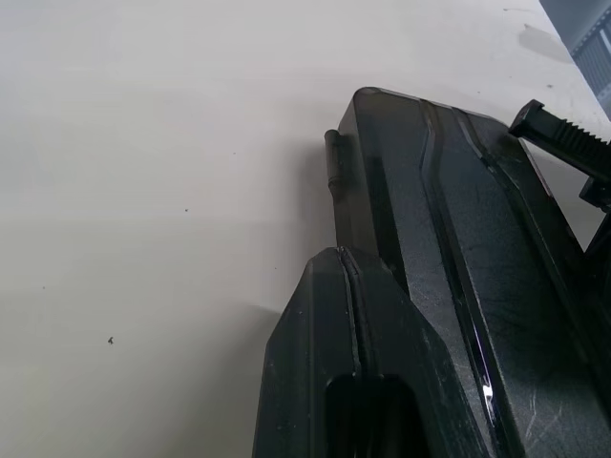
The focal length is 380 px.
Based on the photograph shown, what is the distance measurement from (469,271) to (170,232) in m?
0.087

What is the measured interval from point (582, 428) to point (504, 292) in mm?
34

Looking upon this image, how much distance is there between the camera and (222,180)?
5.16 inches

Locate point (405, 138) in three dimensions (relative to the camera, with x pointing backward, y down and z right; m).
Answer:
(-0.132, -0.032, 0.035)

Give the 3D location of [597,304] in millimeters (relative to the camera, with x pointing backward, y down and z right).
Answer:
(-109, 22, 86)

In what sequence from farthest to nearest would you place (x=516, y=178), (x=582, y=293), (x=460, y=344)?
(x=516, y=178)
(x=582, y=293)
(x=460, y=344)

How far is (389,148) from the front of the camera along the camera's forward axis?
0.415 feet

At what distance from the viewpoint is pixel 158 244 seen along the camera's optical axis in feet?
0.365

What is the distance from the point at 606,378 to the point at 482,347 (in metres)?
0.036

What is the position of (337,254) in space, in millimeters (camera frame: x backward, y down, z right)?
(-90, 6, 8)

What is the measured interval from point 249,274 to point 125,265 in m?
0.035

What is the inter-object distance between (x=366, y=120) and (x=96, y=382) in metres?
0.112

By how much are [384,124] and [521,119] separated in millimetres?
65

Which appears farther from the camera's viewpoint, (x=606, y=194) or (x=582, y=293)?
(x=606, y=194)

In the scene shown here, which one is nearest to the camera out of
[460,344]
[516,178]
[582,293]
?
[460,344]

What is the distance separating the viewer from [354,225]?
111mm

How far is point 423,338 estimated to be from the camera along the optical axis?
6.2 centimetres

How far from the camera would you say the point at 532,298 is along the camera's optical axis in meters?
0.103

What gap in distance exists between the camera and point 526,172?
14.4cm

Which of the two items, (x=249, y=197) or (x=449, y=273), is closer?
(x=449, y=273)

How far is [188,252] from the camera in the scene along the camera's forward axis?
0.112 meters

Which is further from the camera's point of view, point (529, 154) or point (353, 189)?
point (529, 154)

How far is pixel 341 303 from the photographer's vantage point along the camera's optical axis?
6.7 centimetres
